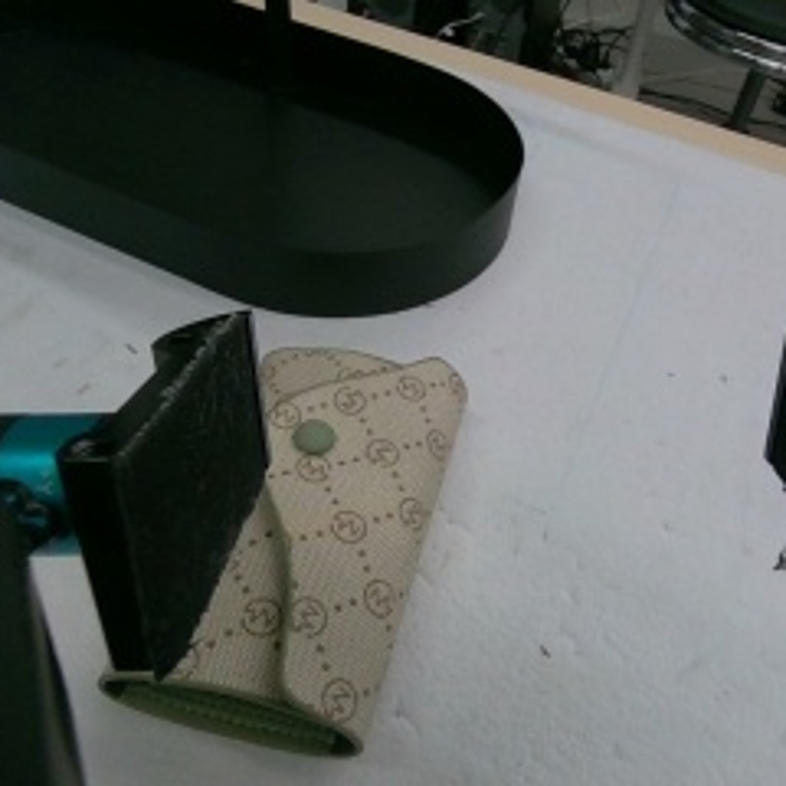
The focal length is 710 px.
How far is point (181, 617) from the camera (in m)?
0.083
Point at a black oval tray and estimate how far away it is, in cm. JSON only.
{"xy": [250, 149], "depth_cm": 32.1}
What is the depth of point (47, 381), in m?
0.220
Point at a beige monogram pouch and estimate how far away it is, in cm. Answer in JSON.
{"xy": [276, 679], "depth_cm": 14.6}
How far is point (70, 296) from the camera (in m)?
0.245
